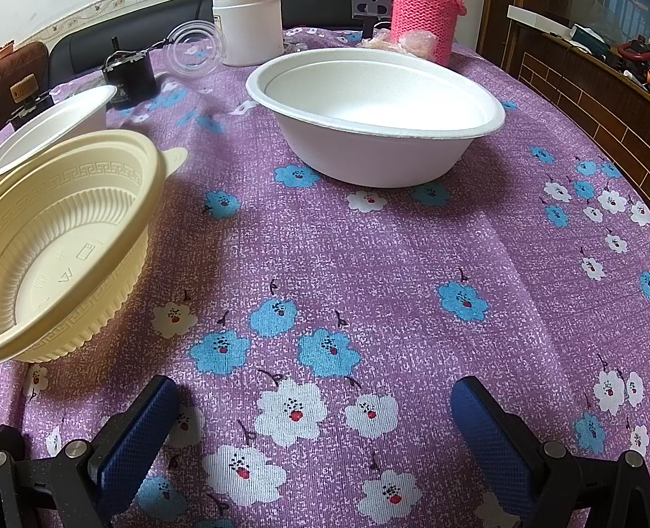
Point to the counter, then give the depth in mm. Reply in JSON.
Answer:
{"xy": [373, 288], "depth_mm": 142}

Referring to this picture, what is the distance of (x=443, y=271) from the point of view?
14.9cm

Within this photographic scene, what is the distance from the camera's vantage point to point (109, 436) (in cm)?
6.3

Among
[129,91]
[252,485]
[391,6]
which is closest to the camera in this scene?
[252,485]

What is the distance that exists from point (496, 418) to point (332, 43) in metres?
0.48

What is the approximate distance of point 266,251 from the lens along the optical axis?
15.4 centimetres

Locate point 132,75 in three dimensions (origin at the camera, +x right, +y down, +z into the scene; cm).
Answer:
(-20.4, -20.9, 26.8)

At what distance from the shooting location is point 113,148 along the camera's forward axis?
148 mm

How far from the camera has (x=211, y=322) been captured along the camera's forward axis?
12.9 centimetres

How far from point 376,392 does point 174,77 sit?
15.09 inches

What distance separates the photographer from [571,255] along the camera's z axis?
159 millimetres

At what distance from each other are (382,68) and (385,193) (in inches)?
4.53

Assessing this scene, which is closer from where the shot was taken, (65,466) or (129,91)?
(65,466)

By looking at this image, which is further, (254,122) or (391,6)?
(391,6)

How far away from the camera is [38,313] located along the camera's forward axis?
0.07 metres

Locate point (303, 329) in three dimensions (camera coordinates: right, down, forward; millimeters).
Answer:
(-9, 26, 128)

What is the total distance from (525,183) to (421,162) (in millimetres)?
111

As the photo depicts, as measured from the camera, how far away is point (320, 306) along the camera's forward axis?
135 millimetres
